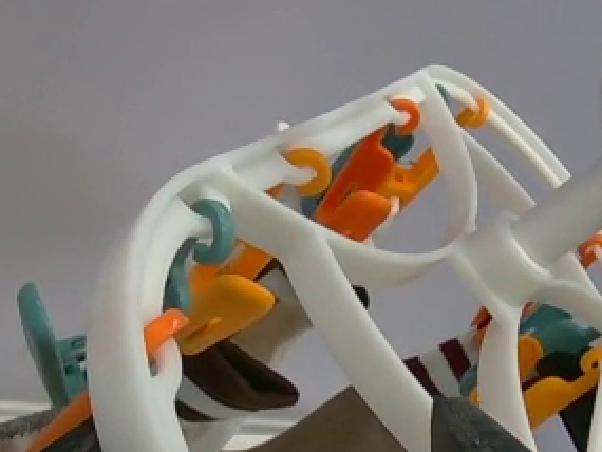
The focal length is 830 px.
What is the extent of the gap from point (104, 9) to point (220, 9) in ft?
0.182

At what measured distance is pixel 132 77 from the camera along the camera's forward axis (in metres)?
0.428

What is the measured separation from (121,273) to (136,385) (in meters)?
0.023

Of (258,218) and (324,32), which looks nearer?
(258,218)

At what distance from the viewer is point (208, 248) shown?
6.31 inches

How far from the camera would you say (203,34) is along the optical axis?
0.422 meters

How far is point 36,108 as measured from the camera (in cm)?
42.6

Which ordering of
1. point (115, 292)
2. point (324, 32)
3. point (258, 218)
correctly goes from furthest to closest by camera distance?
point (324, 32)
point (258, 218)
point (115, 292)

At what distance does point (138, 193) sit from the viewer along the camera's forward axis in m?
0.494

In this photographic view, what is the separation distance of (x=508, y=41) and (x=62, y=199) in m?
0.273

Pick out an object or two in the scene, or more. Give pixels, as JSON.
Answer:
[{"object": "hanger", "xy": [132, 396]}]

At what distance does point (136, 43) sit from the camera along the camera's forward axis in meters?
0.414

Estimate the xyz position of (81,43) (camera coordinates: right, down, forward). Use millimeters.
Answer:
(-104, -85, 404)

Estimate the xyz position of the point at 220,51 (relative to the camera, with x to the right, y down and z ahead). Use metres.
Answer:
(-0.041, -0.087, 0.433)

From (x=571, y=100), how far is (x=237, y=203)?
1.415 ft

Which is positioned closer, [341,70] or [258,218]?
[258,218]

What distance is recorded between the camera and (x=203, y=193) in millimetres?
166

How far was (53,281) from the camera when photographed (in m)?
0.533
